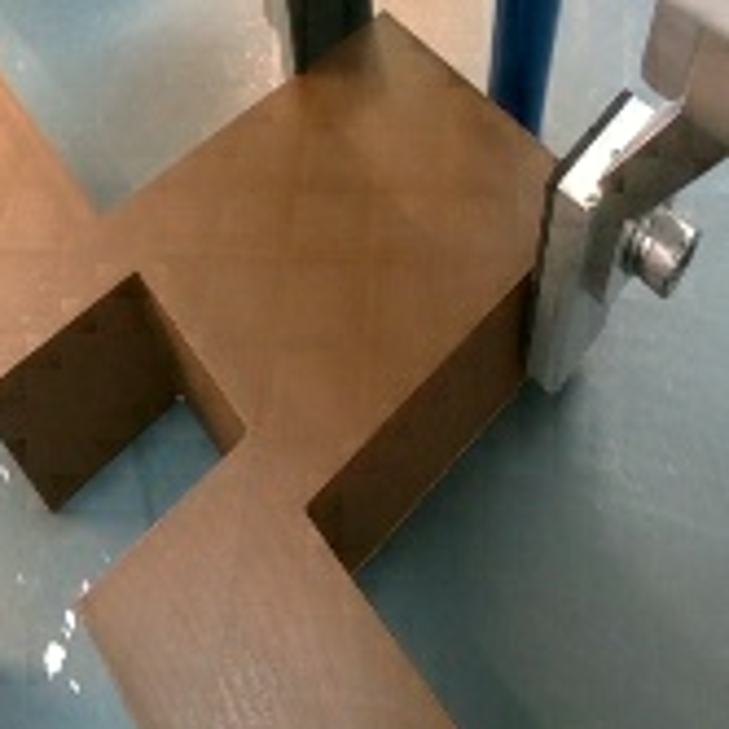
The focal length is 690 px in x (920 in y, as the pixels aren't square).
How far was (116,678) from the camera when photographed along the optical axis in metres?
0.098

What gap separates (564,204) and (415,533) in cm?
5.3

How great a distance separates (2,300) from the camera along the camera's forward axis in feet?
0.426

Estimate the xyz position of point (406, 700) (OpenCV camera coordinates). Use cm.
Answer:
(0.6, 3.5, 9.3)

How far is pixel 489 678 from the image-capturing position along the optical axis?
0.386 ft

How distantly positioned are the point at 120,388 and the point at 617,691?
0.344ft

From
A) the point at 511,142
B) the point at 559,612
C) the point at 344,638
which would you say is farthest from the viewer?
the point at 511,142

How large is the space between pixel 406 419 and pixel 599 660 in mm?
46

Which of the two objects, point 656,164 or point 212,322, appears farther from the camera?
point 212,322

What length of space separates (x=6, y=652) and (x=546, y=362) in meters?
0.108

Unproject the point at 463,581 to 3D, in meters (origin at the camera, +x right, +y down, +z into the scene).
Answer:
(0.018, 0.030, 0.126)

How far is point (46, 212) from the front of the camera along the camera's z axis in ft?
0.459

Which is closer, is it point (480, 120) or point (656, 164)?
point (656, 164)

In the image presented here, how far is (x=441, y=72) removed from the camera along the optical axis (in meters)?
0.154

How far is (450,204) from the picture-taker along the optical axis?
0.448 ft

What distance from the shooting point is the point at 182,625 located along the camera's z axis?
10.0 cm

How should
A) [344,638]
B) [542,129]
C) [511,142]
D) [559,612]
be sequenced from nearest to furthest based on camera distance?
[344,638] → [559,612] → [511,142] → [542,129]

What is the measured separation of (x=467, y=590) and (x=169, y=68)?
5.40 inches

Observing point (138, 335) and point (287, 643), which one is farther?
point (138, 335)

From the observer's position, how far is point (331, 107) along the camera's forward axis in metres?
0.151

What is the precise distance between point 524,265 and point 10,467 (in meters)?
0.106

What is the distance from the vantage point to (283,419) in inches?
4.60

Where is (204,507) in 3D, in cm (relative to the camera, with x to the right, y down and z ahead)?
(-2.5, 1.7, 10.9)
